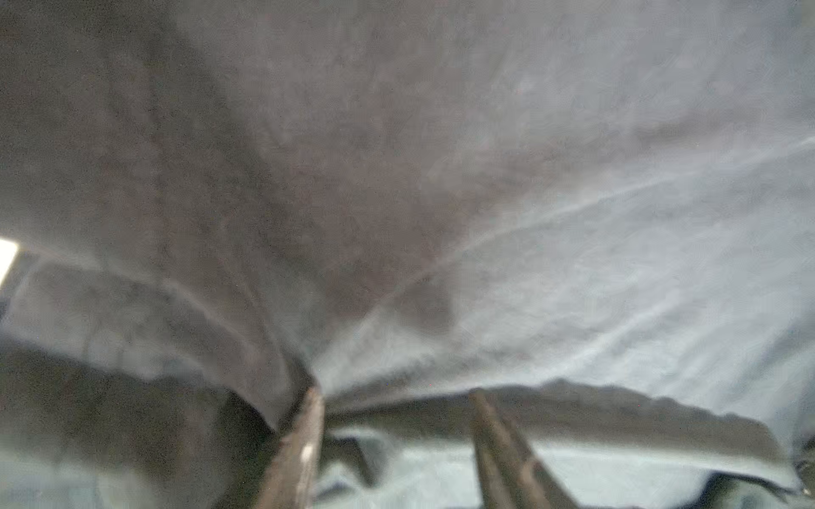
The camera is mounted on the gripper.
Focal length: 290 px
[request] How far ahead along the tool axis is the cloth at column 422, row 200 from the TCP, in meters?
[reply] 0.022 meters
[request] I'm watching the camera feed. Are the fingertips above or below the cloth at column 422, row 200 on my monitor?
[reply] below
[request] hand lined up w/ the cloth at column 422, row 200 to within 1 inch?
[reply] nope
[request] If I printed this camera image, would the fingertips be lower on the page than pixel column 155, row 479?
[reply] nope
